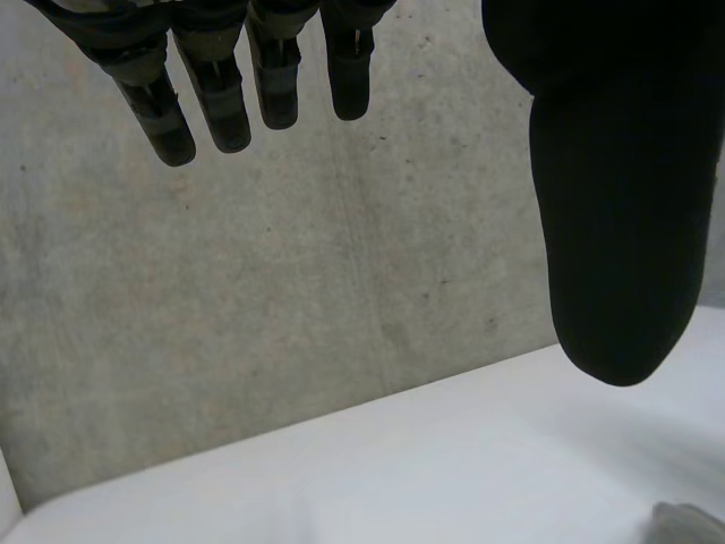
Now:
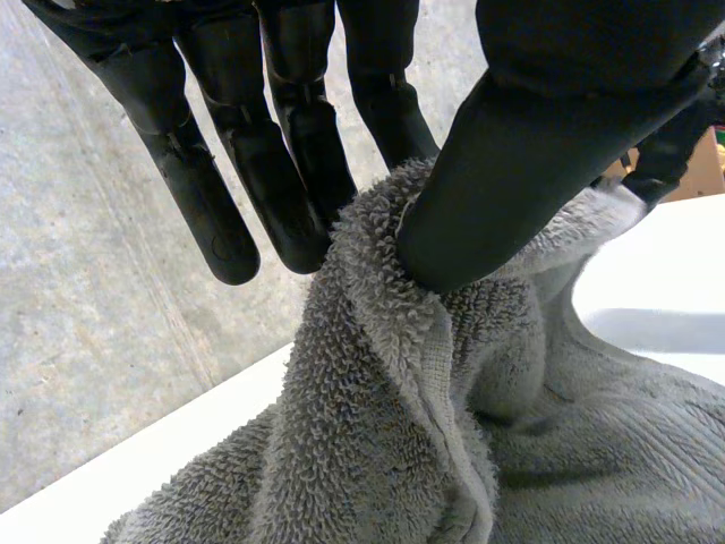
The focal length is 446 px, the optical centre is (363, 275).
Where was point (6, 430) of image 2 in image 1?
[243, 384]
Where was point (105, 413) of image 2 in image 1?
[308, 391]
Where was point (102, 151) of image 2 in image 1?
[351, 177]
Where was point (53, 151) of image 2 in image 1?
[317, 174]
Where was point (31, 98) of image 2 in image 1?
[311, 130]
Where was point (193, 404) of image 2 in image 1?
[373, 403]
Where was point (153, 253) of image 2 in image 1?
[370, 268]
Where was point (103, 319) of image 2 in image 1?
[323, 316]
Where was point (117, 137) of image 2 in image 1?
[364, 167]
